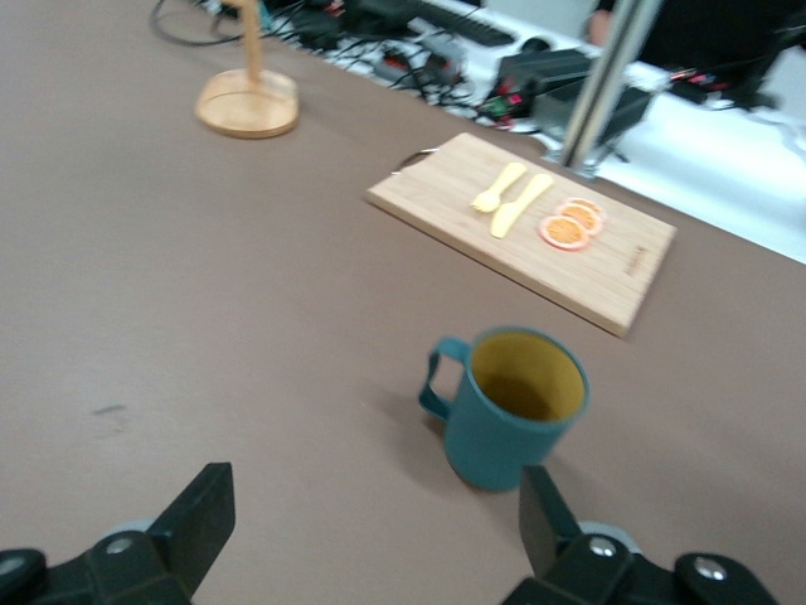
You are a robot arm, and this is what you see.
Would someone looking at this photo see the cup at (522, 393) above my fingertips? yes
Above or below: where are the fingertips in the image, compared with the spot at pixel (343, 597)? above
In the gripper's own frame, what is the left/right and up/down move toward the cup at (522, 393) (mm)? 97 mm right, 20 mm down
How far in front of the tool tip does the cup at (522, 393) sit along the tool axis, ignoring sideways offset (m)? ~0.204 m
